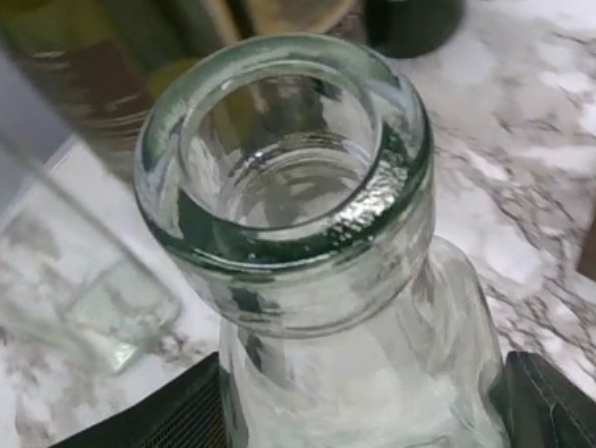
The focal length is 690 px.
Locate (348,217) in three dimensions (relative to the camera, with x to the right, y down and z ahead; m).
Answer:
(0.007, -0.001, 0.086)

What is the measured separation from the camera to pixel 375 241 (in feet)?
0.284

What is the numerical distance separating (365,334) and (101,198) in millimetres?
322

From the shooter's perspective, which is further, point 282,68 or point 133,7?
point 133,7

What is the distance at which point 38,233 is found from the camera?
0.402m

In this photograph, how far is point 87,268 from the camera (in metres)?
0.383

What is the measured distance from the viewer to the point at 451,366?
0.397 feet

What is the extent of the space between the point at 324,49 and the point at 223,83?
1.5 centimetres

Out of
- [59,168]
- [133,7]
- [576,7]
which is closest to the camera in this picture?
[133,7]

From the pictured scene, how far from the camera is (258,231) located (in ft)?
0.287

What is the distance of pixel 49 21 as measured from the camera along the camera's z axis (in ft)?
0.721

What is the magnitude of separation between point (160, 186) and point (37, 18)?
5.83 inches

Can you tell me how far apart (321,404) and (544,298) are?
0.742ft

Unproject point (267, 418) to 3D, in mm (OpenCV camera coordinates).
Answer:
(-5, 35, 124)

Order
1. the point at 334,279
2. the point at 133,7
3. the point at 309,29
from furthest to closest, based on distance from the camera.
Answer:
1. the point at 309,29
2. the point at 133,7
3. the point at 334,279

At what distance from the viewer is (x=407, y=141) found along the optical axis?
0.090 m

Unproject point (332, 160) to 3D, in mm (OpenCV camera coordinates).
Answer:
(6, -10, 108)

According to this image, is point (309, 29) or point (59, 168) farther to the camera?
point (59, 168)

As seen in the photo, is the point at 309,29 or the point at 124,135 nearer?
the point at 124,135

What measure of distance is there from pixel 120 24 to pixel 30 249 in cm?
20.8

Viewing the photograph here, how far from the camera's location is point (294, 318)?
96mm

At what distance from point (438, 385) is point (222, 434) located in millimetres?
44

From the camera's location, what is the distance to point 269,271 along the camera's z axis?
86mm
